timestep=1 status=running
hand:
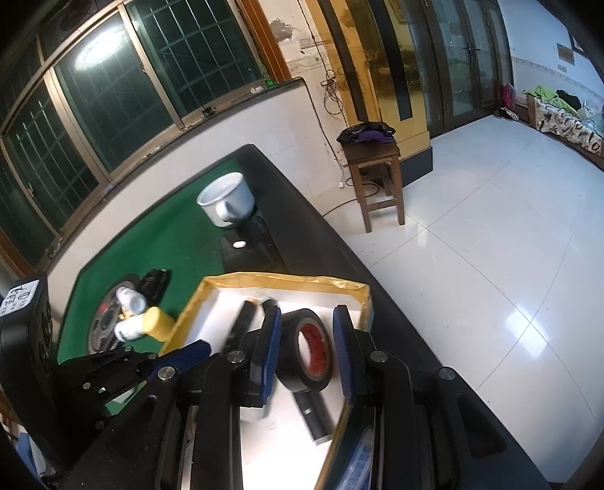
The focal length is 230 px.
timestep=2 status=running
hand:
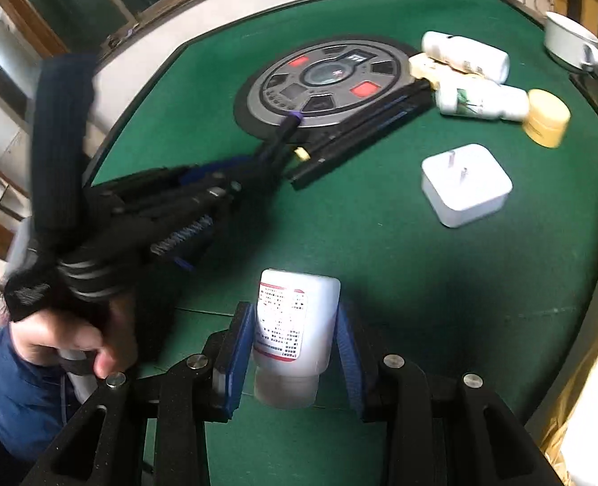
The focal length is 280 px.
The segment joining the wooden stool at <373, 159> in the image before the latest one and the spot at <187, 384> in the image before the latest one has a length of 42.8 inches.
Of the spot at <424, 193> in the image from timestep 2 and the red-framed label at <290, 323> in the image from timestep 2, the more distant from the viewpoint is the spot at <424, 193> in the image from timestep 2.
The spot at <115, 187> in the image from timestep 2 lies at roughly 5.6 inches from the camera.
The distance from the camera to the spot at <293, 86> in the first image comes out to 45.4 inches.
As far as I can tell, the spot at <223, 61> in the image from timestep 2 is 15.3 inches from the camera.
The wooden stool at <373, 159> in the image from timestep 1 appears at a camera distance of 38.1 inches.
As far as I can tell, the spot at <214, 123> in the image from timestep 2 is 11.4 inches from the camera.
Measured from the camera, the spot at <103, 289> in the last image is 3.4 inches away.
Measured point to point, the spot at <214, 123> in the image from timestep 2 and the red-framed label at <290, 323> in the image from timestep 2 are 10.6 inches apart.
